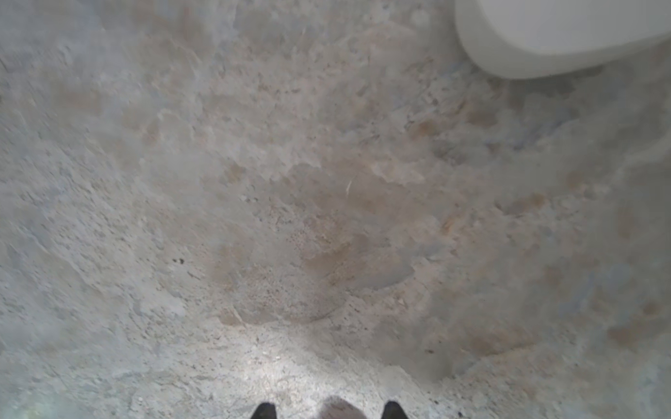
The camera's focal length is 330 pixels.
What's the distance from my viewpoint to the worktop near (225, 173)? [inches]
I'd say 4.6 in.
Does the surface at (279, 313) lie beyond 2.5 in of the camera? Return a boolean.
true
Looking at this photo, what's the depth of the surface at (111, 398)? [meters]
Maybe 0.126 m.
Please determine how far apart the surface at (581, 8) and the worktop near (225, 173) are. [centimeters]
Looks like 10.8 cm.
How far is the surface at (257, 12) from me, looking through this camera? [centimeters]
Somewhere near 11.3 cm.
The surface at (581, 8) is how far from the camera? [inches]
About 3.2 in from the camera.
